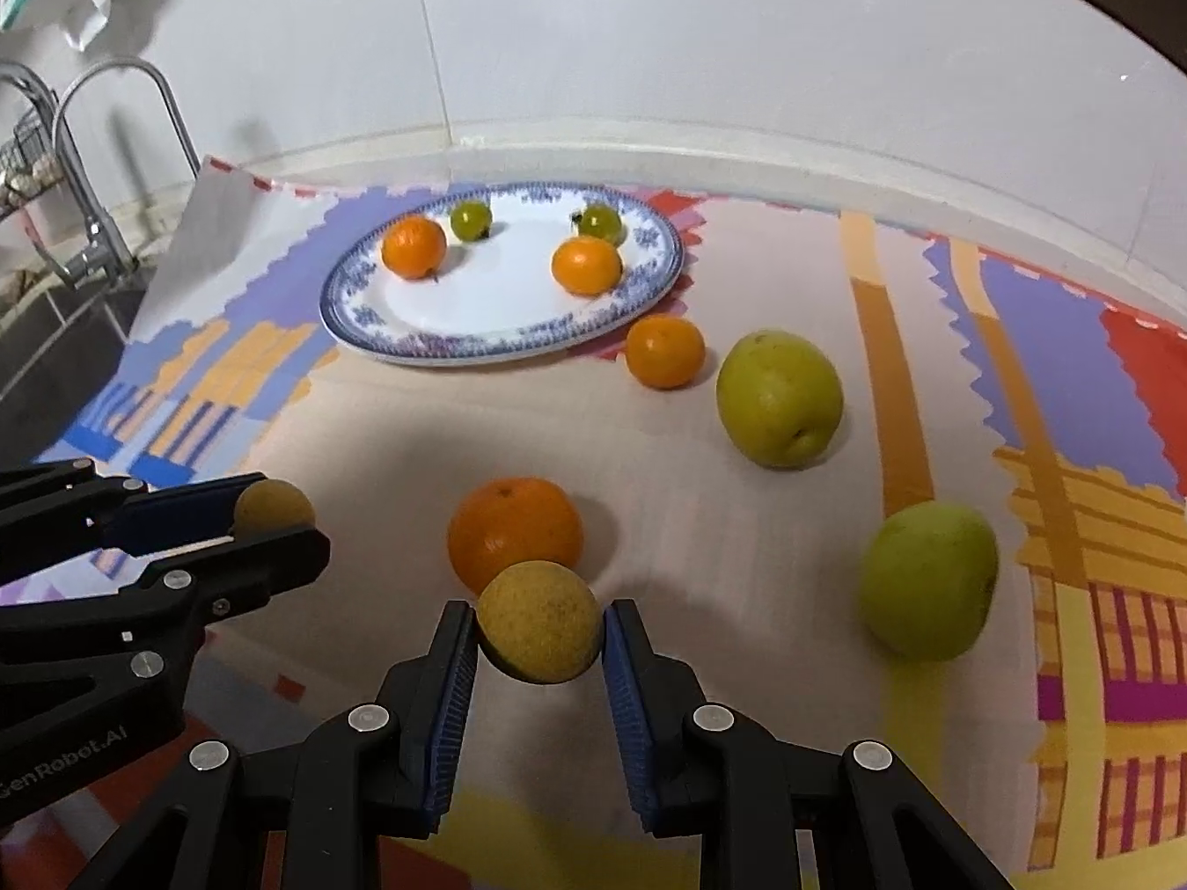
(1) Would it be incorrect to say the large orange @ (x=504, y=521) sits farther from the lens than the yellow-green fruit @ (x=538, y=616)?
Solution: no
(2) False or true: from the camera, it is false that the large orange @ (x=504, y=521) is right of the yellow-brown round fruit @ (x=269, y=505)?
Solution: false
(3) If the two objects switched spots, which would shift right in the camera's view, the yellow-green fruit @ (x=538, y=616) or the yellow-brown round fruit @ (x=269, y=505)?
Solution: the yellow-brown round fruit
